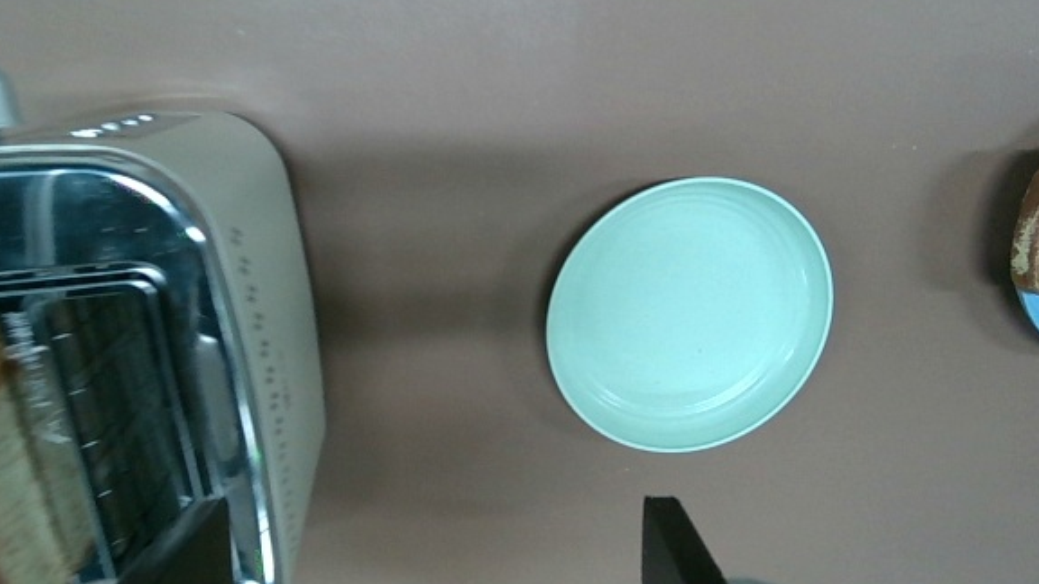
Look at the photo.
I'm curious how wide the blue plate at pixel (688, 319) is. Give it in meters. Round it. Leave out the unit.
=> 0.20
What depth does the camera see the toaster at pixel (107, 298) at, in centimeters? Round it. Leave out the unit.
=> 28
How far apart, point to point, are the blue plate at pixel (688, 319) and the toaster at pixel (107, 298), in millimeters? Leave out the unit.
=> 360
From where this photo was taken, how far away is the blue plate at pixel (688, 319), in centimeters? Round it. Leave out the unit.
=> 49
